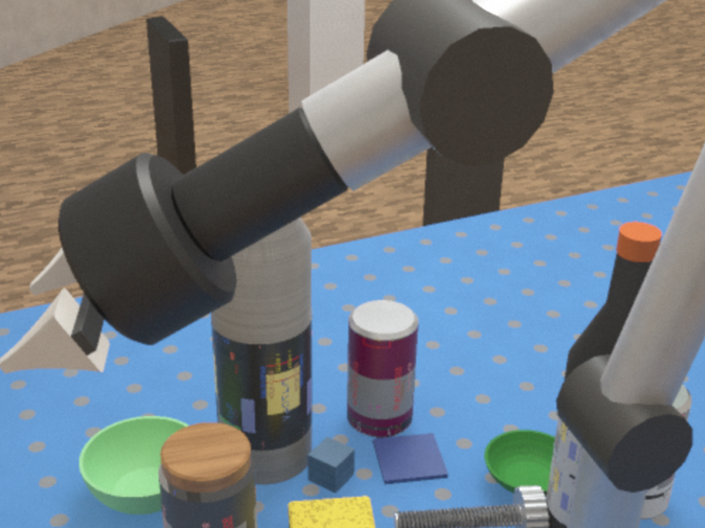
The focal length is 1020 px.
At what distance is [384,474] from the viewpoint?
94.1 centimetres

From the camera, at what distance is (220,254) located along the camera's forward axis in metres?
0.49

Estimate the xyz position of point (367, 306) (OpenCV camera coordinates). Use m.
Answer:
(0.014, 0.041, 0.974)

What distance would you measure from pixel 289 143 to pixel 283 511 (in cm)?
51.2

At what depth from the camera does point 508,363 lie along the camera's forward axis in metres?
1.11

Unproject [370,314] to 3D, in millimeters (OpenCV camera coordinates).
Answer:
(17, 48, 961)

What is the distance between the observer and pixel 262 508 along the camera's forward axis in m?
0.91

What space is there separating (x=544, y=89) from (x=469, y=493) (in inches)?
21.65

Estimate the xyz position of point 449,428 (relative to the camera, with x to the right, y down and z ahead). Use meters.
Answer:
(0.096, 0.163, 1.010)

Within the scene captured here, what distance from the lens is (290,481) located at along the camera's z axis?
3.079 ft

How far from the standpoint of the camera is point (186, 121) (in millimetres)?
2591

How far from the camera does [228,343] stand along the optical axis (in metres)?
0.87

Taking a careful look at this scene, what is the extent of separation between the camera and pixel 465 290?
1.24 meters

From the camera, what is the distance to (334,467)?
912 mm

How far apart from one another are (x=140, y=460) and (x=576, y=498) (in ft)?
1.37
